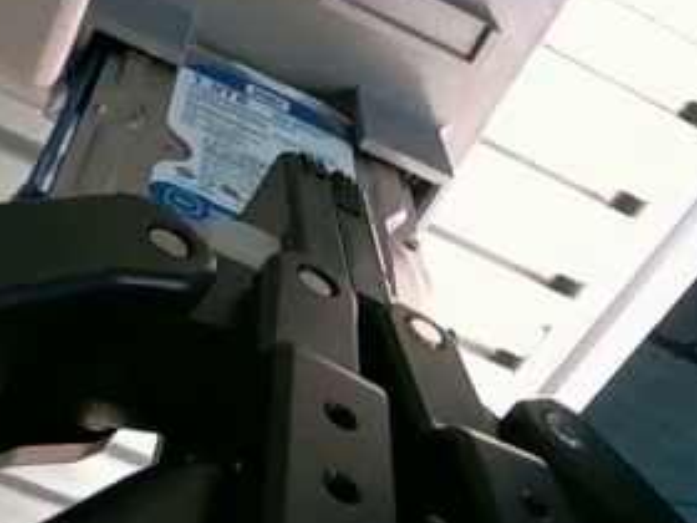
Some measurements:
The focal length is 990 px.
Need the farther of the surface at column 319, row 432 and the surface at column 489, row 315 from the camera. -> The surface at column 489, row 315
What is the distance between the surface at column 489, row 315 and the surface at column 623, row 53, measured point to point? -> 112 mm
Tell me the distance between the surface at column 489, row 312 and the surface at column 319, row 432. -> 313 mm
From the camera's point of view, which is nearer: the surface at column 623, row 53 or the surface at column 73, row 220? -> The surface at column 73, row 220
